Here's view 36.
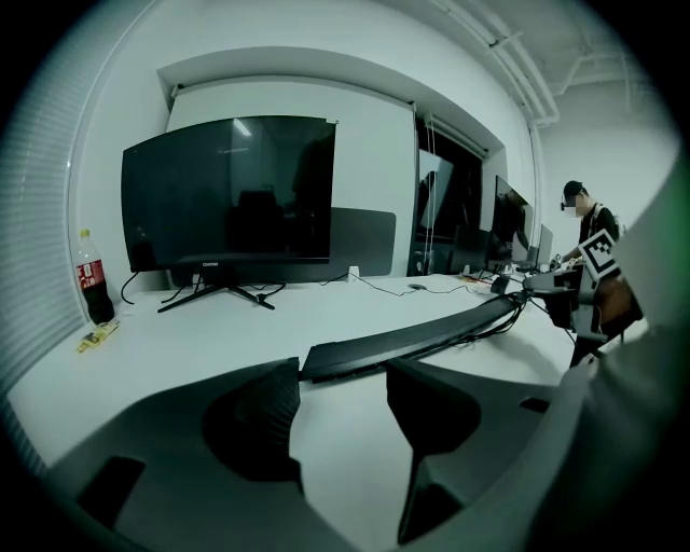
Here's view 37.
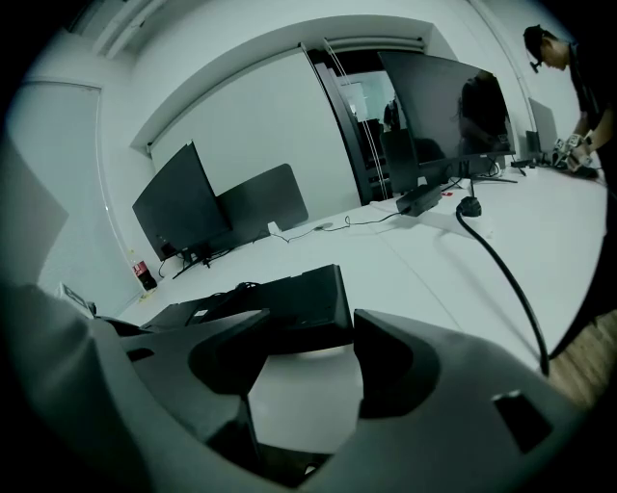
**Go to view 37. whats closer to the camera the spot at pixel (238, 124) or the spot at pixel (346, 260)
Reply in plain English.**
Pretty sure it's the spot at pixel (346, 260).

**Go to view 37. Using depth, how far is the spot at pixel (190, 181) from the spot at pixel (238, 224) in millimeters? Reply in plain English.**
Approximately 267 millimetres.

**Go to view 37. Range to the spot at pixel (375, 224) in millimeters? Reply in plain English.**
Maybe 351 millimetres.

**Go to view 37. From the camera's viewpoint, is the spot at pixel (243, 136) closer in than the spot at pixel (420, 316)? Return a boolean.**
false

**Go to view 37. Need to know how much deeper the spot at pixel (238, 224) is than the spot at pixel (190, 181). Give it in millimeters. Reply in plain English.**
Roughly 191 millimetres farther from the camera.

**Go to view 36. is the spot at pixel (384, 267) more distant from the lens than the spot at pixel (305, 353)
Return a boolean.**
true

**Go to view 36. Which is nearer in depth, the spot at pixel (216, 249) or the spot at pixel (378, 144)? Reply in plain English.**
Should be the spot at pixel (216, 249).

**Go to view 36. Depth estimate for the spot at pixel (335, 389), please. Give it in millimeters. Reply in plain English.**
Roughly 175 millimetres.

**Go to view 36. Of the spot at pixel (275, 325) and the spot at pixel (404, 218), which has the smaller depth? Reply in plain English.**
The spot at pixel (275, 325) is closest.

